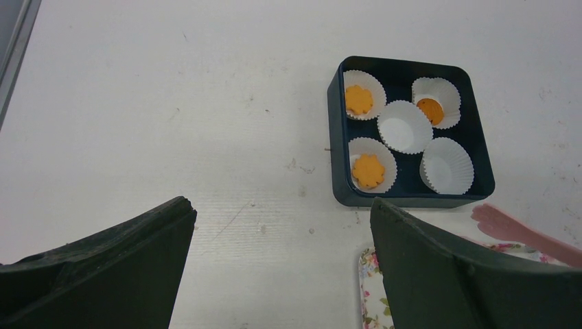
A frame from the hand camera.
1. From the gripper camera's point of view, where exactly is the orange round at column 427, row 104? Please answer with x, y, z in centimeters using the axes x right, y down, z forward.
(20.3, -9.4, 43.5)
